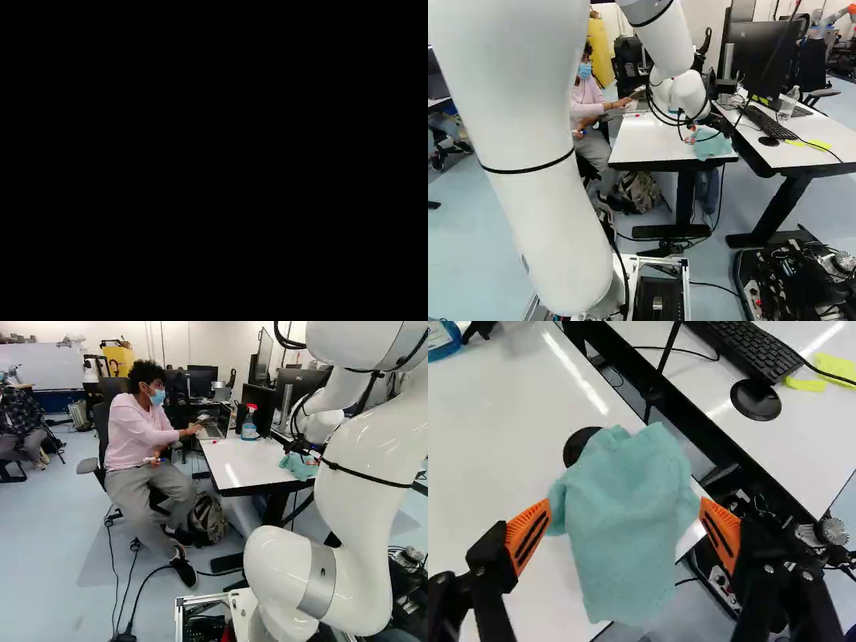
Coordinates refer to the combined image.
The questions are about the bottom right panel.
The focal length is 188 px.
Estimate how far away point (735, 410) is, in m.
0.32
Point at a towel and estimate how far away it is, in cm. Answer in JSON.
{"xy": [626, 524], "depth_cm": 16.9}
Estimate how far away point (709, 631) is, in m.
0.85
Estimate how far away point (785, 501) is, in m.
0.28
